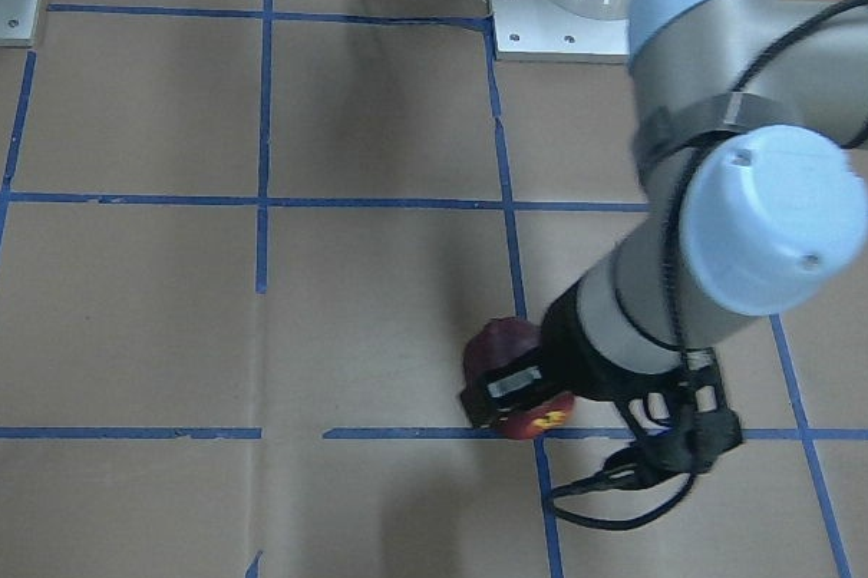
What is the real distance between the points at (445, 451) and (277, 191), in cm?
30.4
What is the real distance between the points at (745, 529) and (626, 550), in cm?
10.3
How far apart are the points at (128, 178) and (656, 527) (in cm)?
57.9
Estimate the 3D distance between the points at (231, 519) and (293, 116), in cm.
42.3
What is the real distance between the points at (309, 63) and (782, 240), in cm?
70.5
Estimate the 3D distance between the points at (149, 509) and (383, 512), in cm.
19.1
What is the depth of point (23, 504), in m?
0.813
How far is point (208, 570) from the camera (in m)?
0.795
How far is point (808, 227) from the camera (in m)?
0.430
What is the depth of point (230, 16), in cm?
109.0
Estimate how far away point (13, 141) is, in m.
0.992
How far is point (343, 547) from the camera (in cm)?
80.7
